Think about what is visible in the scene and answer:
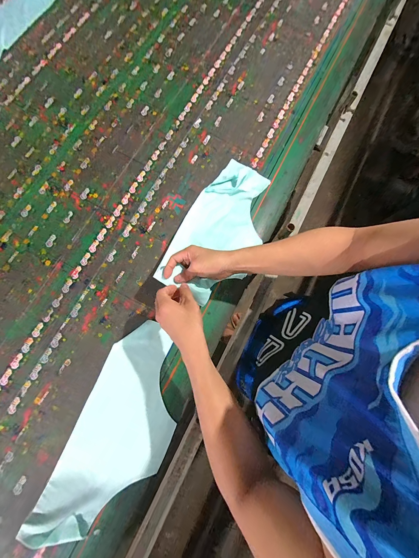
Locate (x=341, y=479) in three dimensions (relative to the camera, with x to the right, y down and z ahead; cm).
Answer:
(10.4, 15.8, 18.1)

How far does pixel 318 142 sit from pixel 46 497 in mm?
1081

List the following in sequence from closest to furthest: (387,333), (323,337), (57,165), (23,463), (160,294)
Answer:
1. (387,333)
2. (323,337)
3. (160,294)
4. (23,463)
5. (57,165)

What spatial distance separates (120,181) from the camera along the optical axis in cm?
61.0

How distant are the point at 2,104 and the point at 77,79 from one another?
22.0 cm

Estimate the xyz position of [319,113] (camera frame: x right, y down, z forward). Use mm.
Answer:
(327, -492, 683)

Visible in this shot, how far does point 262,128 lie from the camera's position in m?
0.654

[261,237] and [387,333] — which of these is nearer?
[387,333]

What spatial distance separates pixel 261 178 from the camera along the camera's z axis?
60.9cm

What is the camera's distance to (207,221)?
0.572 m

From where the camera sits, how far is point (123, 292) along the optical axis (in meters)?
0.548

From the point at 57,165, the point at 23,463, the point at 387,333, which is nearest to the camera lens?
the point at 387,333

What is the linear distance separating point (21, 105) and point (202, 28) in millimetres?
591

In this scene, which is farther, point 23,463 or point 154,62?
point 154,62

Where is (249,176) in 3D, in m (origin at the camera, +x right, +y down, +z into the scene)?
(0.105, -0.269, 0.600)

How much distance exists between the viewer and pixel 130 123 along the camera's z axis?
25.55 inches

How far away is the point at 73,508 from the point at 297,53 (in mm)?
1304

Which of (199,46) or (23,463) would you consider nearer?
(23,463)

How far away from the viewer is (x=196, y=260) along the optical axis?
1.414ft

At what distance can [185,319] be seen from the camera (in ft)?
1.232

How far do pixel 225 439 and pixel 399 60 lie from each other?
254.2 centimetres

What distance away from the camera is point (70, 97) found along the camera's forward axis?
0.660 meters

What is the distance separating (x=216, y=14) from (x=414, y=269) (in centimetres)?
99.8
